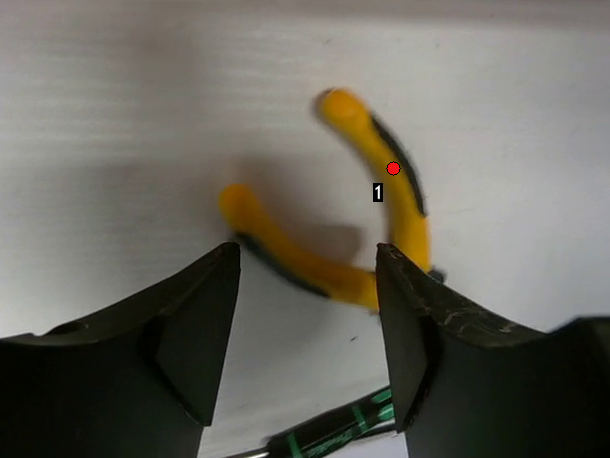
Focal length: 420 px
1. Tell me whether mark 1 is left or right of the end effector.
For mark 1, it's right.
